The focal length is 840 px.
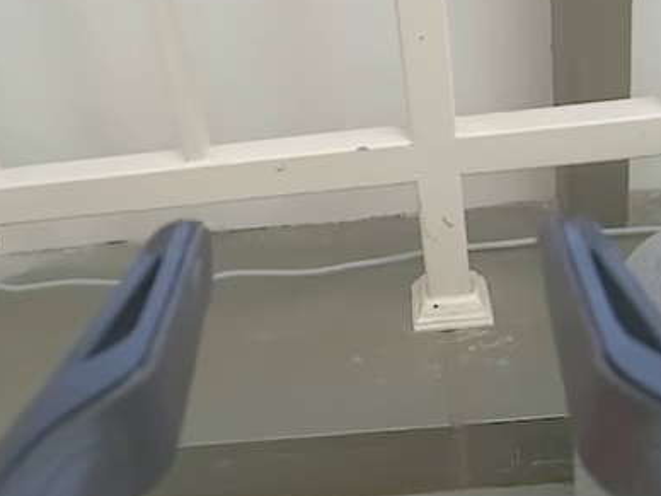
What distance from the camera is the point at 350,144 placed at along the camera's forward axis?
709mm

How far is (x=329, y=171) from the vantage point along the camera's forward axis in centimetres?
70.7

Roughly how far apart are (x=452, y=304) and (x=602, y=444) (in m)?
0.69

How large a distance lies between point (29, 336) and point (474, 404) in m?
0.46

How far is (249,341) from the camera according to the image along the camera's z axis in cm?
80.5

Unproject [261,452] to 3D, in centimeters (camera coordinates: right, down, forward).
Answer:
(-5.6, 16.6, 69.9)

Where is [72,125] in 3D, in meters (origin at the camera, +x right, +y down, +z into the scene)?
(-0.307, -0.147, 0.989)

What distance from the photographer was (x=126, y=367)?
85 mm

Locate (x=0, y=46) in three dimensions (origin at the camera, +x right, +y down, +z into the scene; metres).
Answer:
(-0.377, -0.231, 0.941)

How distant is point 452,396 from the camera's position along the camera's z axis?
27.48 inches

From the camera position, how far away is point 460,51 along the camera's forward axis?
3.047 ft

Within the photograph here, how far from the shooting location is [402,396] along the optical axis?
2.322 ft

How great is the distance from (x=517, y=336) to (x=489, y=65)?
34.6 centimetres

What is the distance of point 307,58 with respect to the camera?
3.041 feet

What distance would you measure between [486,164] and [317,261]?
0.26 m

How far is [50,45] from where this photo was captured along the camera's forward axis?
0.94 meters

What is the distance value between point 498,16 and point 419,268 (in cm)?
29.8

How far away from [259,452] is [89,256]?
41.1cm
